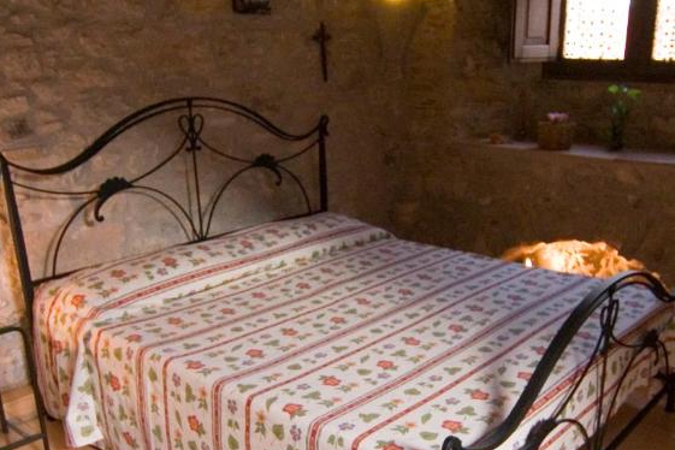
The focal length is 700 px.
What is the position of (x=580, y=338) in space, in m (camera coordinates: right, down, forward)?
(0.91, 0.42, 2.53)

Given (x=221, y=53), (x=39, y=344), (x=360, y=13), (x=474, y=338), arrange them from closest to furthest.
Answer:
(x=474, y=338) < (x=39, y=344) < (x=221, y=53) < (x=360, y=13)

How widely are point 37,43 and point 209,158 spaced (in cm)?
103

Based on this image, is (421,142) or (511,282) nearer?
(511,282)

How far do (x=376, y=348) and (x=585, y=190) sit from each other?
2460 mm

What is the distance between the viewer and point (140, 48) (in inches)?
141

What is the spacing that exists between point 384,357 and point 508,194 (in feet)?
8.55

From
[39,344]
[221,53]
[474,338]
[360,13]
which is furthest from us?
[360,13]

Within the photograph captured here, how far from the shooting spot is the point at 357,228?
159 inches

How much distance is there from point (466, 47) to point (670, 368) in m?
2.62

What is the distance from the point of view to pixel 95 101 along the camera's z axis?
11.3 ft

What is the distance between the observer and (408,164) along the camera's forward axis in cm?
523

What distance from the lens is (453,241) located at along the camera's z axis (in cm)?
517

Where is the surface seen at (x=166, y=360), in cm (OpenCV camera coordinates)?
(-61, 49, 251)

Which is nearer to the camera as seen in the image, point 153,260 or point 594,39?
point 153,260

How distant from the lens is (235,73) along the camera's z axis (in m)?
4.01

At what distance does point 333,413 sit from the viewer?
2078mm

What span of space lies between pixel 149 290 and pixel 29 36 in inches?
47.8

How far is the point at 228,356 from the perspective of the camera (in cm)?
253

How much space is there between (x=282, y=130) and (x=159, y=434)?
222 cm

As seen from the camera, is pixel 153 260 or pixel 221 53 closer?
pixel 153 260

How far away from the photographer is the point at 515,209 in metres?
4.78

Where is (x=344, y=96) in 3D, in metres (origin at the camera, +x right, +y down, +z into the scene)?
(0.06, -0.83, 4.68)
